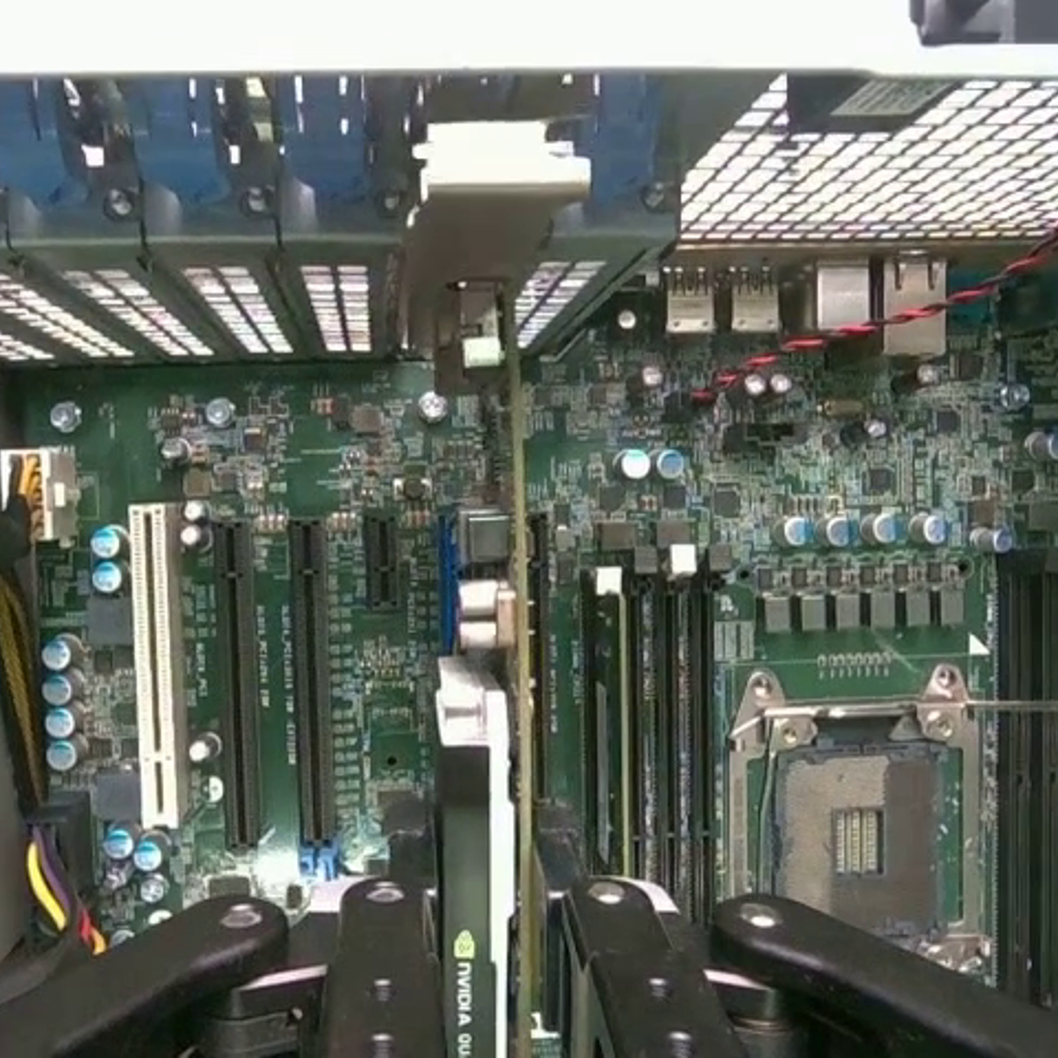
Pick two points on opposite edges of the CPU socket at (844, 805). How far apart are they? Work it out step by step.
True span ≈ 7.7 cm
Endpoints: (731, 808), (980, 802)
Span in the image = √((980 - 731)² + (808 - 802)²) = 249 px
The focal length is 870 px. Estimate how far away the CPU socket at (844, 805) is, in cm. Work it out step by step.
Distance = focal length × true span / span in the image = 870 × 7.7 / 249 = 26.9 cm
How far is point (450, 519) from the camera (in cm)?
24.1
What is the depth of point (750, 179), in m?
0.169
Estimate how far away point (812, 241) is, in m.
0.210
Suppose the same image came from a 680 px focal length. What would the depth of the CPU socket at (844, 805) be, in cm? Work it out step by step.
Distance = focal length × true span / span in the image = 680 × 7.7 / 249 = 21.0 cm
